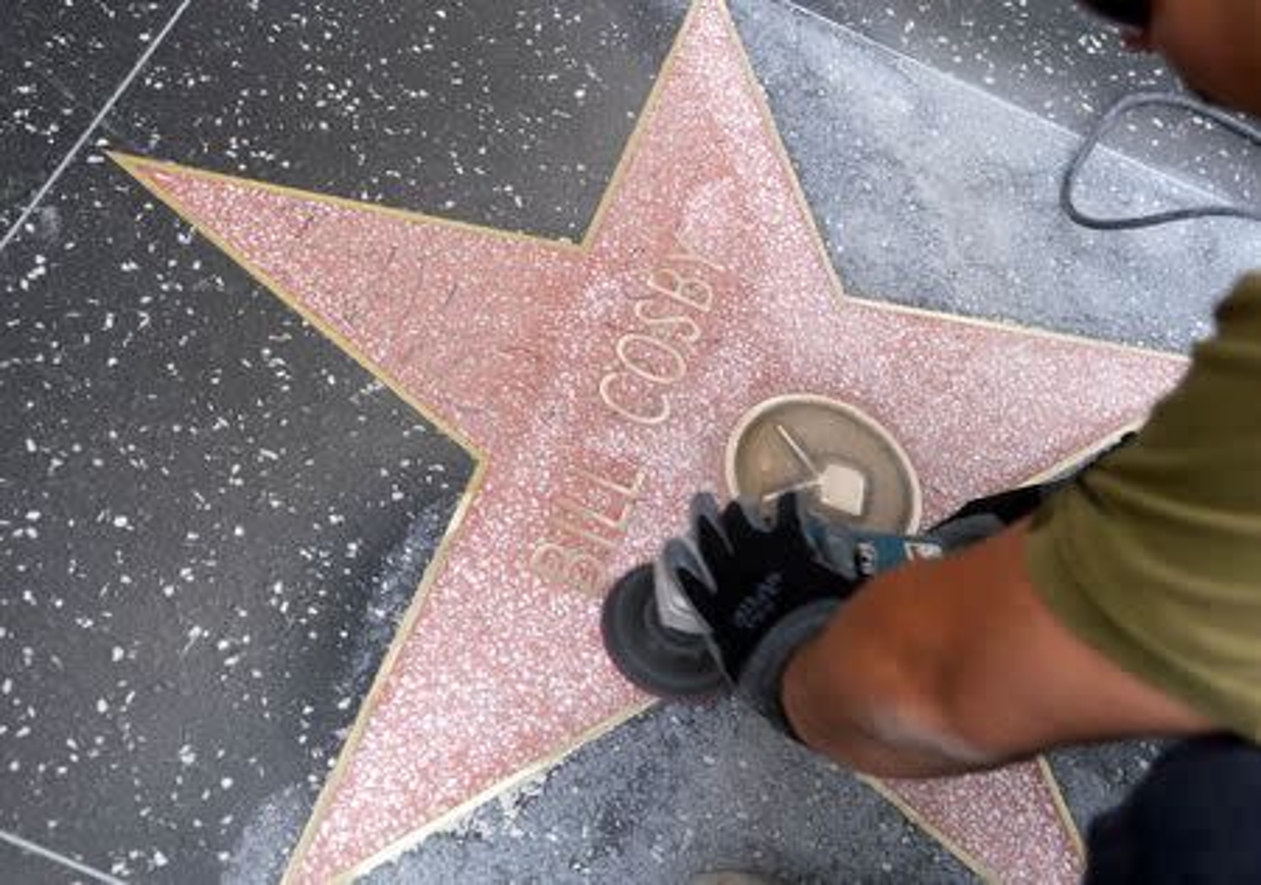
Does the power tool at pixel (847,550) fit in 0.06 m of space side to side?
No.

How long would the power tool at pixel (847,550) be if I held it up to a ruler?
Approx. 0.38 m.

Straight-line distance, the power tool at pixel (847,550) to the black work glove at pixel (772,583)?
Approx. 0.08 m.

